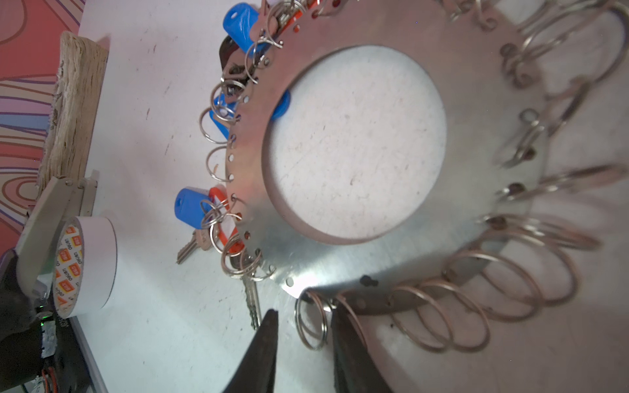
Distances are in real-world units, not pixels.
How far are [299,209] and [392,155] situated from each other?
2.04 inches

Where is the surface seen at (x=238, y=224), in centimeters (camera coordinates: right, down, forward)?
(-3.7, 1.5, 12.3)

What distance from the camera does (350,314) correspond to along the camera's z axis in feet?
0.296

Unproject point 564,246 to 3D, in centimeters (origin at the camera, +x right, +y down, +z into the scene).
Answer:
(8.0, 1.4, 6.7)

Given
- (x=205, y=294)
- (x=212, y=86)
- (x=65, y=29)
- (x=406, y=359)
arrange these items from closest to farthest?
(x=406, y=359), (x=205, y=294), (x=212, y=86), (x=65, y=29)

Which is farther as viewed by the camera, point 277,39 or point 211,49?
point 211,49

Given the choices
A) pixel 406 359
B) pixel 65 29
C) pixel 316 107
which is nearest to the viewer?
pixel 406 359

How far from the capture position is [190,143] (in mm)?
174

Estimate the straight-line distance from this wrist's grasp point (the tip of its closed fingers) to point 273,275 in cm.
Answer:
2.5

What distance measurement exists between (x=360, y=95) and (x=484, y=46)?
0.152 ft

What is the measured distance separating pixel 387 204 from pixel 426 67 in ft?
0.177

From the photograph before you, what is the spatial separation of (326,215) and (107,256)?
9.01 inches

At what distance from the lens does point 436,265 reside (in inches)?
3.10

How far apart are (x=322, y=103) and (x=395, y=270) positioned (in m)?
0.082

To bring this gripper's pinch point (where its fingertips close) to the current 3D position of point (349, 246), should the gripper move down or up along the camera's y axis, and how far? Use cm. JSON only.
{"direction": "up", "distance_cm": 3.0}

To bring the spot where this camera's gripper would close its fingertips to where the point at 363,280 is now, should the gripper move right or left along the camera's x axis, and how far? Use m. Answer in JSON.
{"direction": "right", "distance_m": 0.024}

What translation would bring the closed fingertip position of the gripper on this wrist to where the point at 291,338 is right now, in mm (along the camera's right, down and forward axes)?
(-7, 17, 17)

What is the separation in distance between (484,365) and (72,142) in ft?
1.386

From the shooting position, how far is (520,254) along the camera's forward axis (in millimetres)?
72

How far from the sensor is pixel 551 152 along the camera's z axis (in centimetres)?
6.9

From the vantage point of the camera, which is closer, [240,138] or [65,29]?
[240,138]

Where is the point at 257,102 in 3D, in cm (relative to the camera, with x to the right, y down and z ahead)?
(-2.8, -5.2, 13.0)

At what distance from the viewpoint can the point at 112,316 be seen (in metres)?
0.210

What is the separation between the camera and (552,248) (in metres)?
0.068

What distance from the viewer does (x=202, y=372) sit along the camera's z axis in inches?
5.56

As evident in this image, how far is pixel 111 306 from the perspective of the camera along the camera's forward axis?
0.213 metres

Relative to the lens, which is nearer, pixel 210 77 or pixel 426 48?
pixel 426 48
